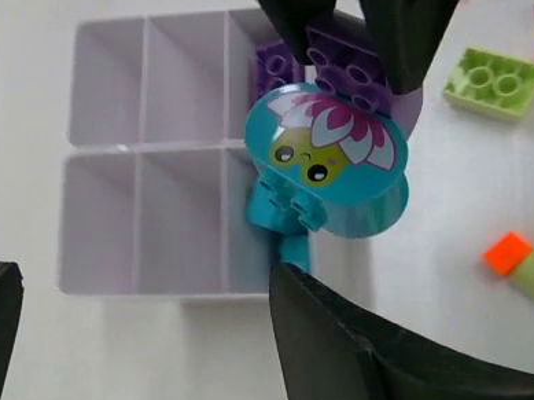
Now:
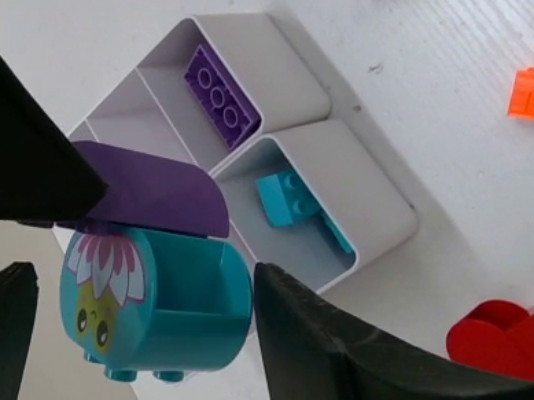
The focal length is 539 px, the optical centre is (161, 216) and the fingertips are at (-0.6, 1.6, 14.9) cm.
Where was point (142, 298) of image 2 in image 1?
[389, 168]
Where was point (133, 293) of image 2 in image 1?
[376, 161]
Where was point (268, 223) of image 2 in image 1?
[245, 216]
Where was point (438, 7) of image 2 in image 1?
[483, 147]
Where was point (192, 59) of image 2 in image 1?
[279, 43]
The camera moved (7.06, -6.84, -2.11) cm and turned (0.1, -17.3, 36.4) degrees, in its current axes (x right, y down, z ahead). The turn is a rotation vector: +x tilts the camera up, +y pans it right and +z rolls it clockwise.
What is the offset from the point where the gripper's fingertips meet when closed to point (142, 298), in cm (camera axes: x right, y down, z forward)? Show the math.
In image 1: (389, 168)
Lens distortion: small
Without the rotation = (389, 168) rotated by (-0.1, 17.3, -36.4) degrees = (510, -44)
Parallax in x = 510 − 142 = 368 px
Pixels from centre = 510 − 161 = 349 px
Depth = (focal length × move right − pixels from centre × move ahead) / parallax = (539 × 7.06 − 349 × (-2.11)) / 368 = (3805.34 − (-736.39)) / 368 = 4541.73 / 368 = 12.3 cm
Right of the camera = (x − centre x) × depth / focal length = (142 − 161) × 12.3 / 539 = -0.4 cm
Down from the camera = (y − centre y) × depth / focal length = (298 − 216) × 12.3 / 539 = 1.9 cm
From the fingertips = (right, down, depth) − fingertips = (-0.4, 1.9, 12.3) − (-0.6, 1.6, 14.9) = (0.2, 0.3, -2.6) cm
If I closed now, would that point be between the fingertips? no
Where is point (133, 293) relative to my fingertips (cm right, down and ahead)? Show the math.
In image 1: (376, 161)
Lens distortion: small
Without the rotation = (376, 161) rotated by (-0.1, 17.3, -36.4) degrees = (490, -40)
Parallax in x = 490 − 133 = 357 px
Pixels from centre = 490 − 161 = 329 px
Depth = (focal length × move right − pixels from centre × move ahead) / parallax = (539 × 7.06 − 329 × (-2.11)) / 357 = (3805.34 − (-694.19)) / 357 = 4499.53 / 357 = 12.6 cm
Right of the camera = (x − centre x) × depth / focal length = (133 − 161) × 12.6 / 539 = -0.7 cm
Down from the camera = (y − centre y) × depth / focal length = (293 − 216) × 12.6 / 539 = 1.8 cm
From the fingertips = (right, down, depth) − fingertips = (-0.7, 1.8, 12.6) − (-0.6, 1.6, 14.9) = (-0.1, 0.2, -2.3) cm
If I closed now, would that point be between the fingertips? maybe
